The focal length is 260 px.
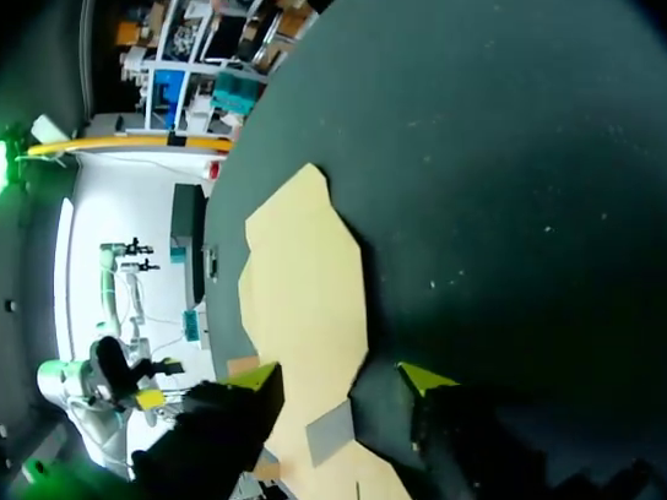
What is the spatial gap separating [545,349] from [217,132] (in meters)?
3.780

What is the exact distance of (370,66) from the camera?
0.156 m

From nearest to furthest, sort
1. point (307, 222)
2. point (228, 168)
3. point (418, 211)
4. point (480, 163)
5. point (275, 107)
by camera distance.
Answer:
1. point (480, 163)
2. point (418, 211)
3. point (307, 222)
4. point (275, 107)
5. point (228, 168)

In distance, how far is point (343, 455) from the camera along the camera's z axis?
0.162 meters

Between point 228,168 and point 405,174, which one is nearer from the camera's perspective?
point 405,174

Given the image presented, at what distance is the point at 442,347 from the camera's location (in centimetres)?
10.9

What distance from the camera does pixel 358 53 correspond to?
0.167 m

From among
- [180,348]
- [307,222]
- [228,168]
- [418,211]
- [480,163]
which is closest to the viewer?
[480,163]

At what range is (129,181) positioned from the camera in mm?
2522

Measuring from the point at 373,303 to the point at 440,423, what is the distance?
0.094 meters

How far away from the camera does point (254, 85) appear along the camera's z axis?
2.211 meters

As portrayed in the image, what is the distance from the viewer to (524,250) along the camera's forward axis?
0.265 feet

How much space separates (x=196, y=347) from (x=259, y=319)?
2.976m

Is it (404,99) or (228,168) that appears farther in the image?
(228,168)

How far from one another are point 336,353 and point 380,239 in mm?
88

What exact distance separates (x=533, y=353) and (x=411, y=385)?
5.2 cm

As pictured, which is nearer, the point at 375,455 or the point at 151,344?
the point at 375,455

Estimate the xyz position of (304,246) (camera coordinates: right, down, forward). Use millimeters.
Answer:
(-24, -3, 216)

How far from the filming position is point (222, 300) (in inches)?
20.45

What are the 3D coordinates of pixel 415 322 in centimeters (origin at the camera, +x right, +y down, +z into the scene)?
(4.2, 3.7, 12.4)

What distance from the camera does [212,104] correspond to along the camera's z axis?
2101 millimetres

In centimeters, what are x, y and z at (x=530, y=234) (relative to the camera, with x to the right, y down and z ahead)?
(7.6, -0.8, 7.9)

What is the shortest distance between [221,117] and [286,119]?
3287mm
